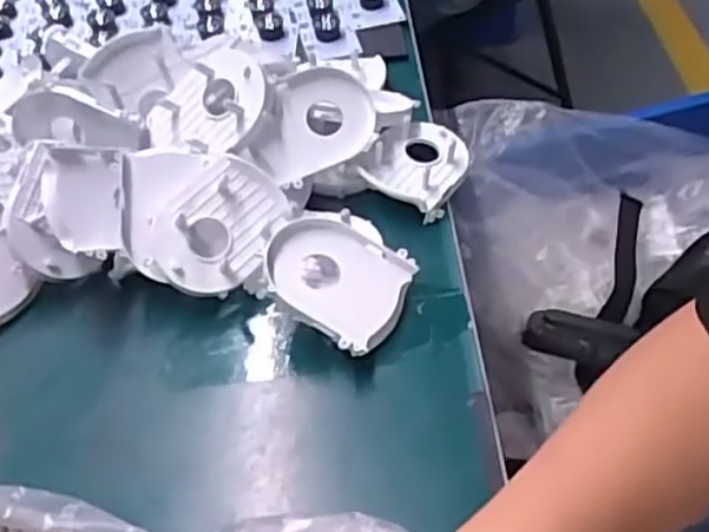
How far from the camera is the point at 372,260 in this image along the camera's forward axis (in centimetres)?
47.5

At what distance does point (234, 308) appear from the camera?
1.617 feet

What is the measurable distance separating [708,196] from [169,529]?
61.8 cm

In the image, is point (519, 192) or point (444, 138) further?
point (519, 192)

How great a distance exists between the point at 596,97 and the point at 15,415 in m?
1.43

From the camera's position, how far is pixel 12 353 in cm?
48.3

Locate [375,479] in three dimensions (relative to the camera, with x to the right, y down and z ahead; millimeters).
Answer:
(11, 107, 410)

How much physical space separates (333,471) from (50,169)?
23.7 centimetres

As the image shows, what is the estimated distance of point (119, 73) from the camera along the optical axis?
534 mm

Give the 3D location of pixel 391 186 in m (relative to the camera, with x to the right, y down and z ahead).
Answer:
(0.024, -0.051, 0.517)

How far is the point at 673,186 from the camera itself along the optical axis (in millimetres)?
799

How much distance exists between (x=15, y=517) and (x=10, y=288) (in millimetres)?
178

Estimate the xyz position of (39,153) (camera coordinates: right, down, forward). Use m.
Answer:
(-0.186, -0.067, 0.490)

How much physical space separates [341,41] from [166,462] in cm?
36.3

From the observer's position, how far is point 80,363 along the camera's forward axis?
18.85 inches

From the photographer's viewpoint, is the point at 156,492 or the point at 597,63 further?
the point at 597,63

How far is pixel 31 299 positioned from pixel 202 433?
14.2cm

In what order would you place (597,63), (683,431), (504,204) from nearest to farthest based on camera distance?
(683,431), (504,204), (597,63)

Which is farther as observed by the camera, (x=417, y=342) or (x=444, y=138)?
(x=444, y=138)

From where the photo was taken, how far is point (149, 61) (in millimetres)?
538

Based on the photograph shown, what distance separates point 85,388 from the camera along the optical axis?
18.30 inches

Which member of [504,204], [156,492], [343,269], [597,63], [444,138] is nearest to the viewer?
[156,492]

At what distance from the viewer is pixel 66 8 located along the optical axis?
69.0 centimetres
